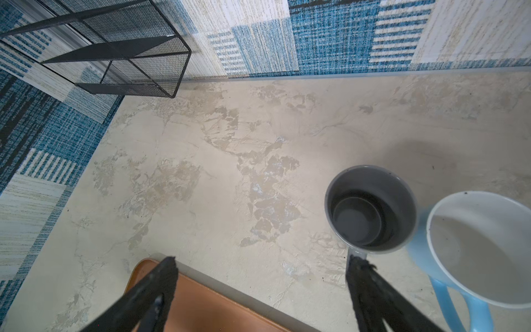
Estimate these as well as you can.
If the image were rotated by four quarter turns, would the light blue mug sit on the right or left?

Right.

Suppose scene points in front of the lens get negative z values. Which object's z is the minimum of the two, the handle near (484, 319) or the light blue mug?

The light blue mug.

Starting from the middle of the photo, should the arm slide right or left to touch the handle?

Right.

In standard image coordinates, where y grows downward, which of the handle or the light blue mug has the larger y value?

The handle.

